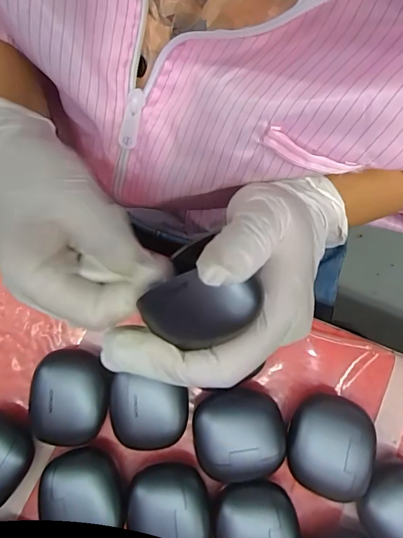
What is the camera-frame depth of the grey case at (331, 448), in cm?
23.7
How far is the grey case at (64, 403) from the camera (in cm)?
24.8
